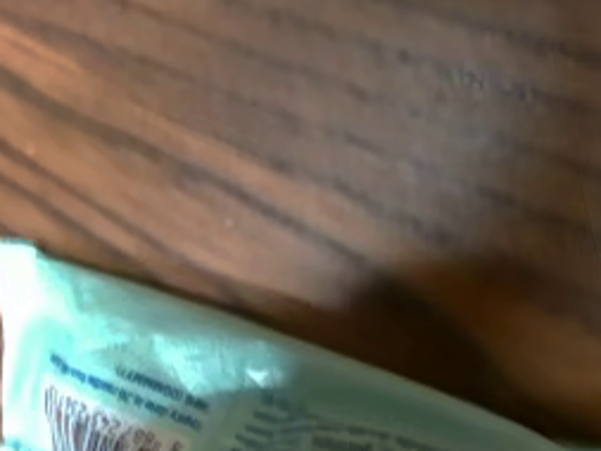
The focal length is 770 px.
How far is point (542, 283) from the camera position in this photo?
96 millimetres

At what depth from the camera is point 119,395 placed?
0.373 ft

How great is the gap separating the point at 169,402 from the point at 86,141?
40 millimetres

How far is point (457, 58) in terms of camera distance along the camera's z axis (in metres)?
0.093

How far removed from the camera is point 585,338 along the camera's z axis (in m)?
0.096

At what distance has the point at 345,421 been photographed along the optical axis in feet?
0.347

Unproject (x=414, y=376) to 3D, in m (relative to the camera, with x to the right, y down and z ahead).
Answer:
(0.015, 0.020, 0.104)

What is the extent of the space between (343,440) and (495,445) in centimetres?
2.0

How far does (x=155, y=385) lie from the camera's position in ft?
0.367

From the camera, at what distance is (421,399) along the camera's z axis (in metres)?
0.103

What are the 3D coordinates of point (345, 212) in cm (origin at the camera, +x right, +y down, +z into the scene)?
(0.6, -0.2, 10.2)

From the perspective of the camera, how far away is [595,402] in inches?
3.85

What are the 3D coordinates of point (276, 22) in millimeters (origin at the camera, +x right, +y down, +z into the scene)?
(-3, -26, 99)

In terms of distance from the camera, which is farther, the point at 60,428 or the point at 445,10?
the point at 60,428

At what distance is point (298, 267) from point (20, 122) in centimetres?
4.7

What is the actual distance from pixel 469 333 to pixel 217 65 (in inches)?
1.90

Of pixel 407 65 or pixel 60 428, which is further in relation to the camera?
pixel 60 428

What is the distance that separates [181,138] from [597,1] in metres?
0.055

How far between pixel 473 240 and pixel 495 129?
0.046ft

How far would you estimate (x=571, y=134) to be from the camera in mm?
91
